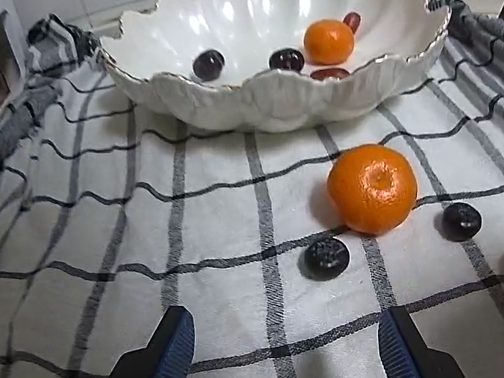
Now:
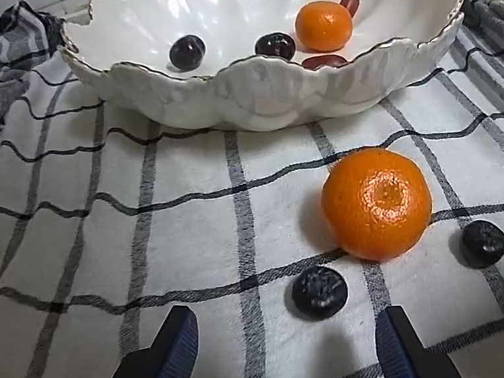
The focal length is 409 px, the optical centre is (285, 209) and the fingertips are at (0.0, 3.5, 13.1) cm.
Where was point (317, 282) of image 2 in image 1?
[325, 248]
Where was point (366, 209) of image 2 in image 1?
[363, 190]
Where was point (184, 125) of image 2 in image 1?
[213, 127]
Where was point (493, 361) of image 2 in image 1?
[473, 318]
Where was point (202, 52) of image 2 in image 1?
[222, 65]
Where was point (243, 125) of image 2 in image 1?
[261, 127]
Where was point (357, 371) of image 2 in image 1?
[358, 318]
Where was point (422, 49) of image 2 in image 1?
[411, 62]
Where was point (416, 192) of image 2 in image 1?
[404, 177]
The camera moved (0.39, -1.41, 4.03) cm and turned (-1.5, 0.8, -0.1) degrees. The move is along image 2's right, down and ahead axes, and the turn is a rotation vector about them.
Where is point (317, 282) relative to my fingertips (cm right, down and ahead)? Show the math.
Same point in image 1: (325, 248)
Lens distortion: small
Corrected for the turn = (325, 248) rotated by (1.5, -0.8, 0.1) degrees = (319, 237)
Shift in y = 237 - 282 = -45 px
Pixels from centre = 237 - 209 = 28 px
Depth = (focal length × move down - pixels from centre × move ahead) / shift = (409 × (-1.41) - 28 × 4.03) / (-45) = (-576.69 - 112.84) / (-45) = -689.53 / (-45) = 15.3 cm
Right of the camera = (x - centre x) × depth / focal length = (317 - 285) × 15.3 / 409 = 1.2 cm
Down from the camera = (y - centre y) × depth / focal length = (282 - 209) × 15.3 / 409 = 2.7 cm
Offset = (right, down, depth) - fingertips = (1.2, 2.7, 15.3) - (0.0, 3.5, 13.1) = (1.2, -0.8, 2.2) cm
If I closed now, would that point be between the fingertips? no
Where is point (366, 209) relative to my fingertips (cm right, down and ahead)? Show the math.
Same point in image 1: (363, 190)
Lens distortion: small
Corrected for the turn = (363, 190) rotated by (1.5, -0.8, 0.1) degrees = (357, 179)
Shift in y = 179 - 209 = -30 px
Pixels from centre = 179 - 209 = -30 px
Depth = (focal length × move down - pixels from centre × move ahead) / shift = (409 × (-1.41) - (-30) × 4.03) / (-30) = (-576.69 - (-120.9)) / (-30) = -455.79 / (-30) = 15.2 cm
Right of the camera = (x - centre x) × depth / focal length = (366 - 285) × 15.2 / 409 = 3.0 cm
Down from the camera = (y - centre y) × depth / focal length = (209 - 209) × 15.2 / 409 = 0.0 cm
Offset = (right, down, depth) - fingertips = (3.0, 0.0, 15.2) - (0.0, 3.5, 13.1) = (3.0, -3.5, 2.1) cm
If I closed now, would that point be between the fingertips? no
